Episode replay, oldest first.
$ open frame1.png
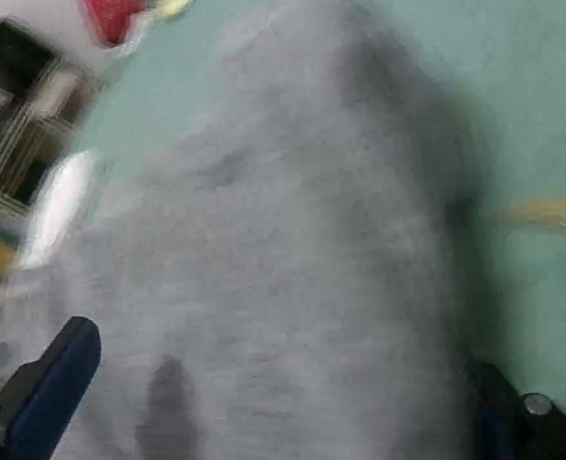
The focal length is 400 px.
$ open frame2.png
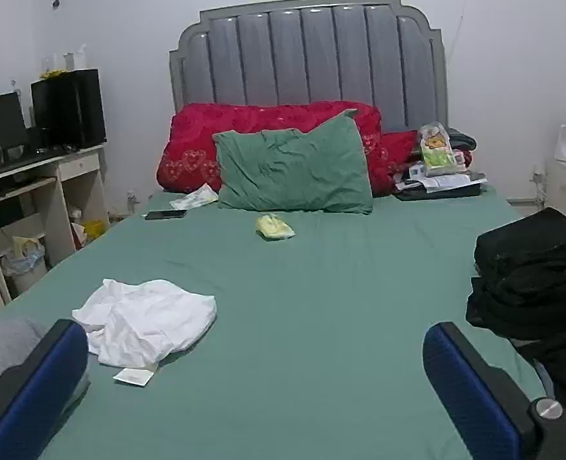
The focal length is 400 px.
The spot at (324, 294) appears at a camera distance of 32.5 inches.
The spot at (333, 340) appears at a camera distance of 26.4 inches.
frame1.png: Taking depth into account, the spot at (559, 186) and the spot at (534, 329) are 1.6 inches apart.
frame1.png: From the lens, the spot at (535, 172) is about 4.0 inches away.
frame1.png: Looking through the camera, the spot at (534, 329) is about 3.7 inches away.
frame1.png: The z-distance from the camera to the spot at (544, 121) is 4.0 inches.
